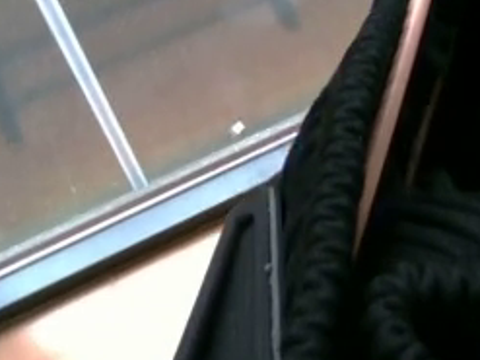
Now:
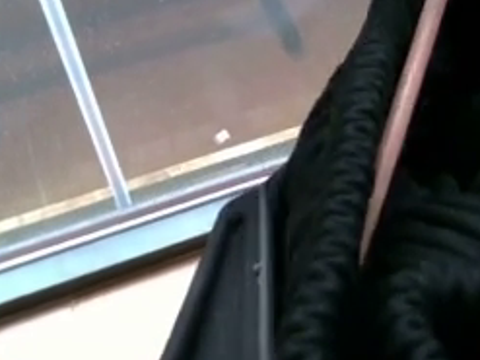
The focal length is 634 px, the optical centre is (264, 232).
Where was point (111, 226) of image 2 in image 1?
[135, 206]
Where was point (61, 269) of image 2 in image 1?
[94, 250]
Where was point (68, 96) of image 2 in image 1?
[81, 85]
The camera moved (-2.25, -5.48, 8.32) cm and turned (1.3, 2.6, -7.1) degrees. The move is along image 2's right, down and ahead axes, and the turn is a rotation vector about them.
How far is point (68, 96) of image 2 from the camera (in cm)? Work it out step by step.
In image 1: (81, 85)
Lens distortion: small
With the camera's turn undone = (81, 85) rotated by (-1.3, -2.6, 7.1) degrees = (70, 75)
Disparity in y = 75 - 96 = -21 px
Pixels from centre = 75 - 232 = -157 px
Depth = (focal length * move down - pixels from centre * move ahead) / disparity = (634 * (-5.48) - (-157) * 8.32) / (-21) = (-3474.32 - (-1306.24)) / (-21) = -2168.08 / (-21) = 103.2 cm
